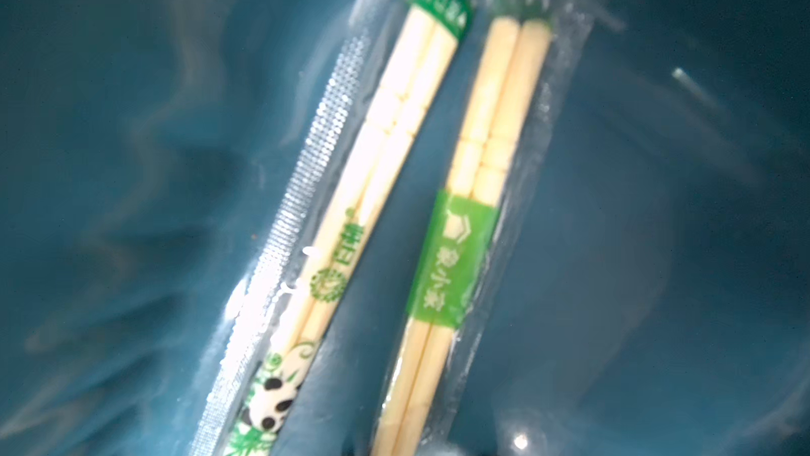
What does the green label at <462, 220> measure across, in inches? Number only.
0.5

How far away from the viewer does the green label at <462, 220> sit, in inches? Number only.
2.8

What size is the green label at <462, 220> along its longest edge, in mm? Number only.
27

